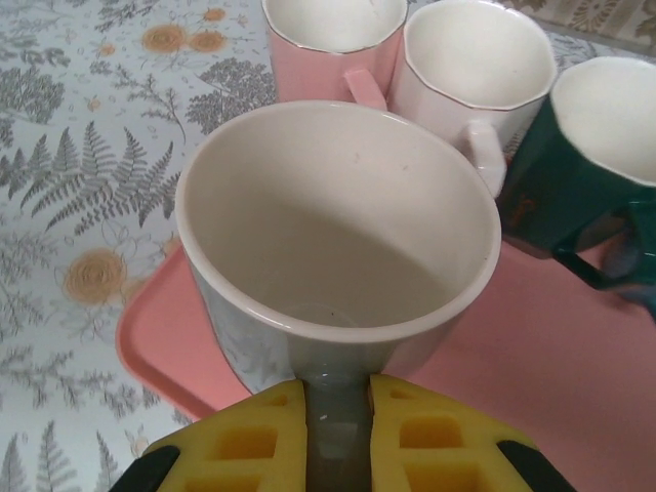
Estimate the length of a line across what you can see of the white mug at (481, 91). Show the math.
Physical span: about 7.7 cm
Endpoints: (399, 51), (532, 116)
Span in pixels = sqrt((532 - 399)^2 + (116 - 51)^2) = 148 px
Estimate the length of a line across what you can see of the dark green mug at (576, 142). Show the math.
Physical span: about 11.5 cm
Endpoints: (576, 66), (576, 274)
Span in pixels = 274 - 66 = 208 px
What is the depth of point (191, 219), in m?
0.093
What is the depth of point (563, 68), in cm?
37.2
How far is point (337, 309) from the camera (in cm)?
16.3
